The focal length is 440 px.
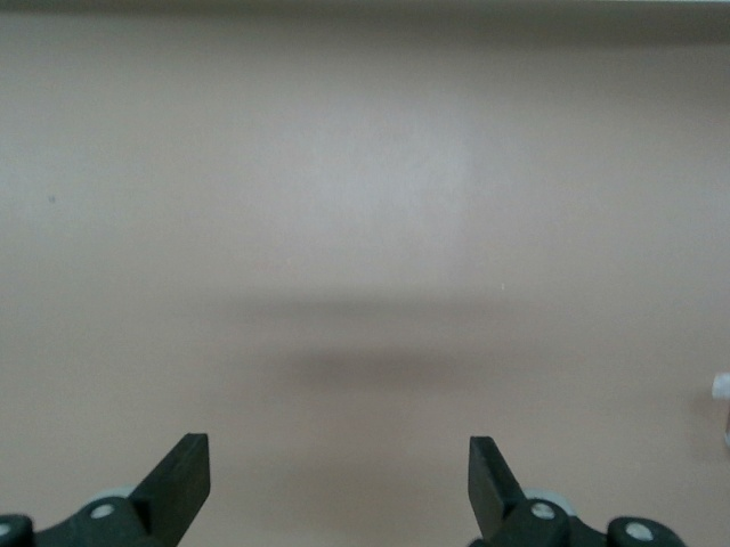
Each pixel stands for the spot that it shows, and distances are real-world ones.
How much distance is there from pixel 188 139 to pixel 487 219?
15.35 inches

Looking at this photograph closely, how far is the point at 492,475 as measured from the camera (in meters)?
0.122

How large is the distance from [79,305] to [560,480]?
683mm

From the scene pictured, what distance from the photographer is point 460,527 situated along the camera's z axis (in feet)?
1.972

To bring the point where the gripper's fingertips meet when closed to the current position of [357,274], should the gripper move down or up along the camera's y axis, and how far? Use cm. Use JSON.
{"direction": "up", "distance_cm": 6.8}

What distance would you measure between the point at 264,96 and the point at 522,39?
325 mm

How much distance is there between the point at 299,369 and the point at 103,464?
0.304 meters

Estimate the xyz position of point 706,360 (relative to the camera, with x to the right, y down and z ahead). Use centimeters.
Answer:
(44.3, 10.8, 57.4)

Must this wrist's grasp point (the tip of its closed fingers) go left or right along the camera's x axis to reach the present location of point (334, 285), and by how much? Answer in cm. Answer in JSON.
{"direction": "left", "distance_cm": 3.3}

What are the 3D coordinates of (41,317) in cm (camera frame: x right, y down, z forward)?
(-43.2, 5.2, 57.9)

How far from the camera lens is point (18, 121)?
1.817 feet

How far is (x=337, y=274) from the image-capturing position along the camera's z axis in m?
0.568

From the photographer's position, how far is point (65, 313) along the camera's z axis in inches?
22.77

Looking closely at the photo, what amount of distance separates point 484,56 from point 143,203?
465mm

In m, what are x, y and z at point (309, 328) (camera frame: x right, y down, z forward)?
(-0.077, 0.065, 0.576)

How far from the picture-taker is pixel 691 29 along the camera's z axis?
0.532m

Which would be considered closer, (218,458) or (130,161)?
(130,161)

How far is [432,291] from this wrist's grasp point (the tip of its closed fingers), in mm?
418

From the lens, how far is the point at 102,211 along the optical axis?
564 millimetres

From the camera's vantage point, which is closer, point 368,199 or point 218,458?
point 368,199

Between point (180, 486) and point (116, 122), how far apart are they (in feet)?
1.840

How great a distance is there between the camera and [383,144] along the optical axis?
0.551 meters

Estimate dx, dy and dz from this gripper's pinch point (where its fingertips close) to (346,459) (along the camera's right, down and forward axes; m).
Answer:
(-0.020, 0.182, 0.429)

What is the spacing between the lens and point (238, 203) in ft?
1.840

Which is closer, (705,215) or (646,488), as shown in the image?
(705,215)
